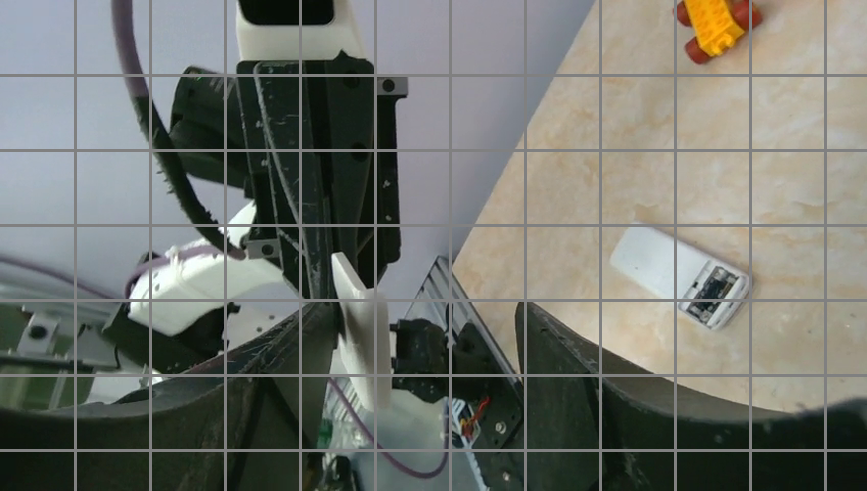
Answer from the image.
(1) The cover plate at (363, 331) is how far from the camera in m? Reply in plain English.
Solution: From where the picture was taken, the cover plate at (363, 331) is about 0.141 m away.
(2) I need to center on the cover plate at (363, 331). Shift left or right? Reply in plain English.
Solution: The side of the gripper that the cover plate at (363, 331) is on is the left.
